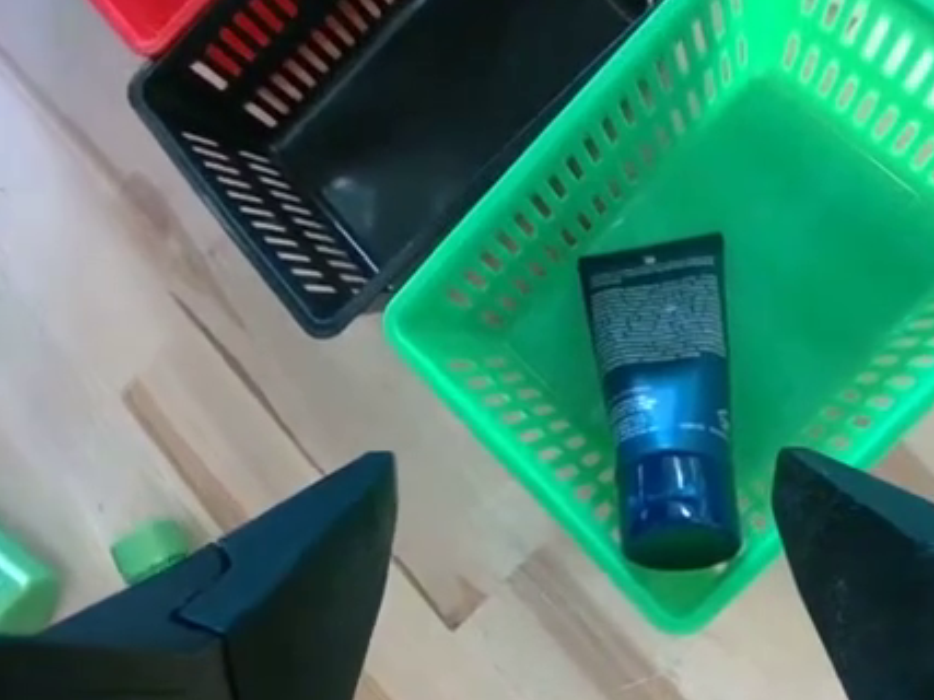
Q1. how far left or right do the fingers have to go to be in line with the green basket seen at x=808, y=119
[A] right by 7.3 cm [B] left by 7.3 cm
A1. [A] right by 7.3 cm

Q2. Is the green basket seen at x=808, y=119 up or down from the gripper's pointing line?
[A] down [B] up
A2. [B] up

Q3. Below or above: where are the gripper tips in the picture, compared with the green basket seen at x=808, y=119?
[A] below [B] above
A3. [A] below

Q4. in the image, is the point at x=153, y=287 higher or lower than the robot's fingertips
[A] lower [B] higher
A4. [B] higher

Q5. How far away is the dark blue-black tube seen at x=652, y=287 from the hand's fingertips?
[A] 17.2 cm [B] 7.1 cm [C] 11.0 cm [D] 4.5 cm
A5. [C] 11.0 cm

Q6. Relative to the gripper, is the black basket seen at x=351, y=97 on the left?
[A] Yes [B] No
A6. [A] Yes

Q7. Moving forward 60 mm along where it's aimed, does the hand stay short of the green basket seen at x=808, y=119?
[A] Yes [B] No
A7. [A] Yes

